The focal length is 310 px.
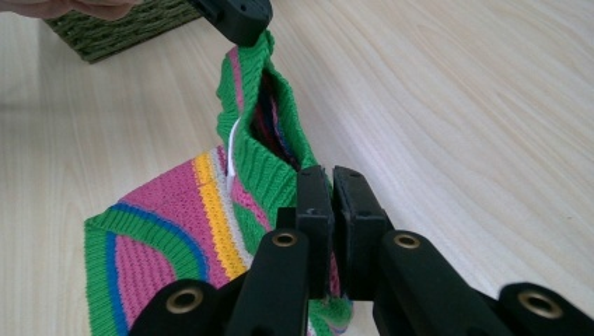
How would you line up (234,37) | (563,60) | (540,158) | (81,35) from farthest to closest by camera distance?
(81,35)
(563,60)
(540,158)
(234,37)

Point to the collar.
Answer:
(262, 150)

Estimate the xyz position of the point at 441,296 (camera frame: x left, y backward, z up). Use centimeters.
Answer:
(-2.5, -5.1, -2.2)

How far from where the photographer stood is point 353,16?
1.018ft

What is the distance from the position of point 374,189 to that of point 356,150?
0.036 m

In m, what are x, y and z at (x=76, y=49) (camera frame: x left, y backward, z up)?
(0.233, -0.319, 0.125)

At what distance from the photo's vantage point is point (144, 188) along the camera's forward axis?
24.4cm

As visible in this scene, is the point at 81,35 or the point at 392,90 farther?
the point at 81,35

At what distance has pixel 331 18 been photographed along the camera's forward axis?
1.026ft

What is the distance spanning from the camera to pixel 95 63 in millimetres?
335

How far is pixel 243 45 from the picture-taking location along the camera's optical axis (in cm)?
15.1

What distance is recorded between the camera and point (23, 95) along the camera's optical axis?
0.328m

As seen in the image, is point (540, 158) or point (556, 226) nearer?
point (556, 226)

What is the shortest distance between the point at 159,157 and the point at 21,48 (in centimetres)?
27.5

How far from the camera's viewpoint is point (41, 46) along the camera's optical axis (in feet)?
1.197

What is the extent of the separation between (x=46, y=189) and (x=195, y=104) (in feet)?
0.492

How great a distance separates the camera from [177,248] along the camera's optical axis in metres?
0.219

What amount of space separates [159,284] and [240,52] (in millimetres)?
165
